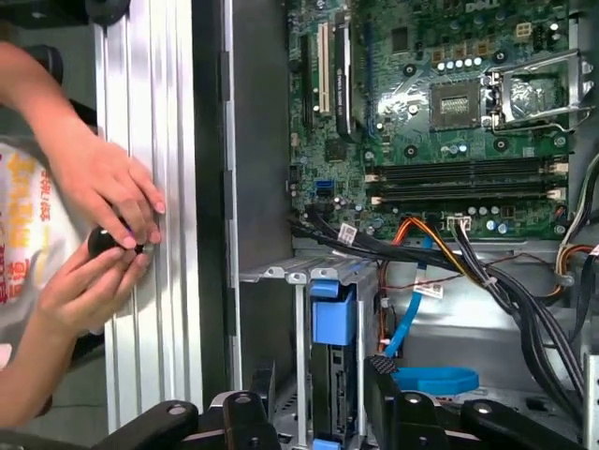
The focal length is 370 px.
Relative to point (423, 30), point (66, 127) is further back by 0.133 m.
Measured from the camera, point (157, 241) is 0.464 m away.
The distance from the camera to point (462, 134) is 0.328 m.
Seen from the camera, point (427, 434) lies at a depth of 0.091 m.
Comparing point (51, 370) and point (365, 127), the smaller distance from the camera belongs to point (365, 127).
